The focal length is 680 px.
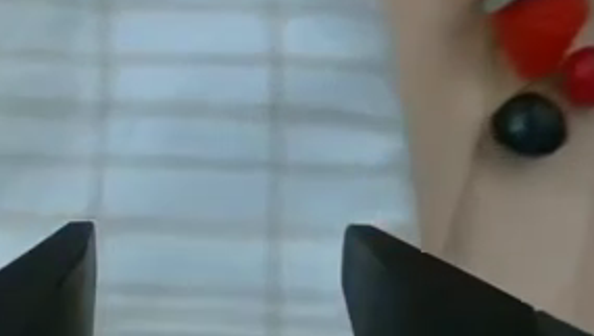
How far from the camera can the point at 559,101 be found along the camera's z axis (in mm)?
287

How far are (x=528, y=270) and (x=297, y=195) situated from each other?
0.309ft

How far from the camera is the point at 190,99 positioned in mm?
235

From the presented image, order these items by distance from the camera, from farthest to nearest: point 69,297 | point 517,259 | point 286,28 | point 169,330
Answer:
point 517,259
point 286,28
point 169,330
point 69,297

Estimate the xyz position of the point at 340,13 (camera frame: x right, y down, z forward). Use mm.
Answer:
(14, -55, 246)

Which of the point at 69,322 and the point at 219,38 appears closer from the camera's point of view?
the point at 69,322

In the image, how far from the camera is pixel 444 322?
8.0cm

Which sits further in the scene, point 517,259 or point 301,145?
point 517,259

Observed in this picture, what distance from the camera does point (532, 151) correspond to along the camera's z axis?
0.264 m

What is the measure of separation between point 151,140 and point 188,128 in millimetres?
14

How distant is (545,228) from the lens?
0.275 meters

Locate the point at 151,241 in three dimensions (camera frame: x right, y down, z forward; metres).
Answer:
(-0.050, 0.025, 0.226)

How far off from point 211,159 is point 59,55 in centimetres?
6.5

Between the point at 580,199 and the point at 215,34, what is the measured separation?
0.497 feet

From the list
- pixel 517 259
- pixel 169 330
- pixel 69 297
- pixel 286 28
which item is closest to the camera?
pixel 69 297

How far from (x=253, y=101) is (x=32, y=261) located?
15.9 centimetres

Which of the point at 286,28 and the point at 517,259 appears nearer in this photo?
the point at 286,28

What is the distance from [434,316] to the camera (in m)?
0.083

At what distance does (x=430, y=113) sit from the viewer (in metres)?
0.278

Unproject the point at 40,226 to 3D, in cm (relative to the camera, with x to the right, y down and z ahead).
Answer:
(-8.6, 2.0, 21.6)

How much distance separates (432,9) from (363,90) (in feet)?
0.220

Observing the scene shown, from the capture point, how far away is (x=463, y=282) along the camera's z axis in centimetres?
8.9

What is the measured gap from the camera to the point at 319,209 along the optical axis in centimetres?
23.8
